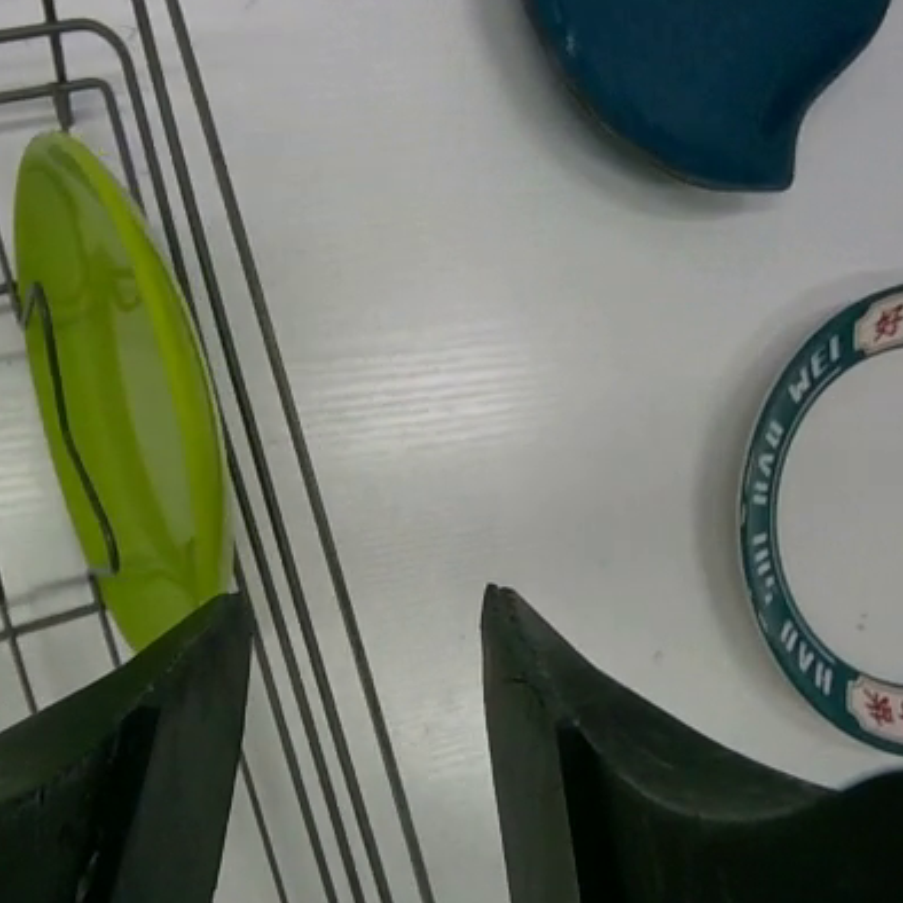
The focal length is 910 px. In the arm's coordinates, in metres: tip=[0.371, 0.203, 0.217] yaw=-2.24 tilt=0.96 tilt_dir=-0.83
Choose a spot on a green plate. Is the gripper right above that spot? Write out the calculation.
Green plate: pixel (159, 521)
Spot straight below the gripper: (274, 580)
Gap right in the picture ≈ -0.036 m
Gap up in the picture ≈ 0.018 m
Picture right, in the arm's axes = (cos(yaw), sin(yaw)) = (cos(-2.24), sin(-2.24)) = (-0.620, -0.784)
Picture up, in the arm's axes = (-sin(yaw), cos(yaw)) = (0.784, -0.620)
Move = gap right × picture right + gap up × picture up = -0.036 × (-0.620, -0.784) + 0.018 × (0.784, -0.620) = (0.036, 0.017) m
New position = tip + move = (0.371, 0.203) + (0.036, 0.017) = (0.407, 0.220) m
Distance to move = √(0.036² + 0.017²) = 0.040 m
Lined up (within 0.02 m)? 0.040 ≥ 0.02, so no
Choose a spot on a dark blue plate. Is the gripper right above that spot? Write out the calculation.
Dark blue plate: pixel (700, 44)
Spot straight below the gripper: (274, 580)
Gap right in the picture ≈ 0.163 m
Gap up in the picture ≈ 0.204 m
Picture right, in the arm's axes = (cos(yaw), sin(yaw)) = (cos(-2.24), sin(-2.24)) = (-0.620, -0.784)
Picture up, in the arm's axes = (-sin(yaw), cos(yaw)) = (0.784, -0.620)
Move = gap right × picture right + gap up × picture up = 0.163 × (-0.620, -0.784) + 0.204 × (0.784, -0.620) = (0.059, -0.254) m
New position = tip + move = (0.371, 0.203) + (0.059, -0.254) = (0.430, -0.051) m
Distance to move = √(0.059² + (-0.254)²) = 0.261 m
Lined up (within 0.02 m)? 0.261 ≥ 0.02, so no
